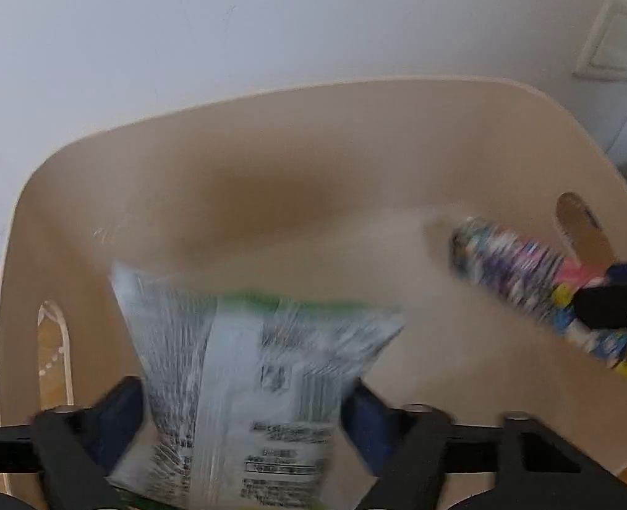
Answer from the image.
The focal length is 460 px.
Question: Give an estimate of the distance between the beige plastic bin located at (x=368, y=156) and the surface at (x=279, y=24).
Answer: 3.5 inches

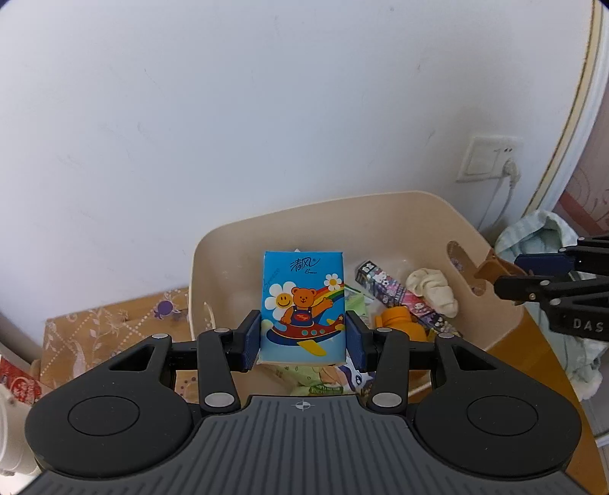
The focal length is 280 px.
Question: Give an estimate of the distance between the beige bin located at (x=381, y=209) and the blue tissue pack located at (x=303, y=305).
Answer: 8.9 inches

